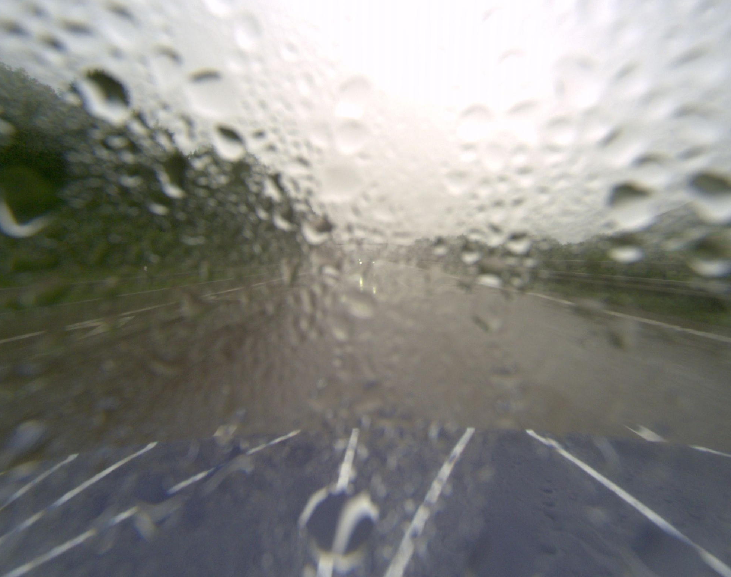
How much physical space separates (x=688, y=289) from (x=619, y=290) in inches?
82.3

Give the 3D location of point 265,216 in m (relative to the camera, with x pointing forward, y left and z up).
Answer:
(68.77, 21.05, 15.00)

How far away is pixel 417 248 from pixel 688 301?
28.7 ft

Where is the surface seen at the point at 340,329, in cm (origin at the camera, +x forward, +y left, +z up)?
(749, 57, -88)

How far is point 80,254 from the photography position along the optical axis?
65.3ft

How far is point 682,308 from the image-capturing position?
8.36 meters

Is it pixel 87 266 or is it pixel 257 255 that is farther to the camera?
pixel 257 255

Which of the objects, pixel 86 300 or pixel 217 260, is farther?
pixel 217 260

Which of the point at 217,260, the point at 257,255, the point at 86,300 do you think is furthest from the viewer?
the point at 257,255

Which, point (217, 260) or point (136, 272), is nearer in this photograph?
point (136, 272)

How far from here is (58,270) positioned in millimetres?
18503

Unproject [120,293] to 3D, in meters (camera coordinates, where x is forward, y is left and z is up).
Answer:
(16.66, 12.30, -0.22)

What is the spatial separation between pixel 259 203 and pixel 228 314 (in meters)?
56.1

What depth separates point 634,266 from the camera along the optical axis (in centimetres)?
967

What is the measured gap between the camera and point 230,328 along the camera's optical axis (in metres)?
8.20

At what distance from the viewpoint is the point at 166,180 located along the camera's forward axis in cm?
3308

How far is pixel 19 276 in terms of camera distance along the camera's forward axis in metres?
16.2

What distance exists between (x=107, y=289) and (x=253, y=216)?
154ft

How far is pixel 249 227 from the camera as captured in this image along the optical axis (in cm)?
6247

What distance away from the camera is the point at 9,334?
27.0 feet

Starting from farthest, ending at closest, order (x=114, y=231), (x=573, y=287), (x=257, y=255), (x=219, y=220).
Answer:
(x=257, y=255) > (x=219, y=220) > (x=114, y=231) > (x=573, y=287)

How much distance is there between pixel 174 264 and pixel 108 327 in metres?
22.5

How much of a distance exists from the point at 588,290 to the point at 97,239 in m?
26.4
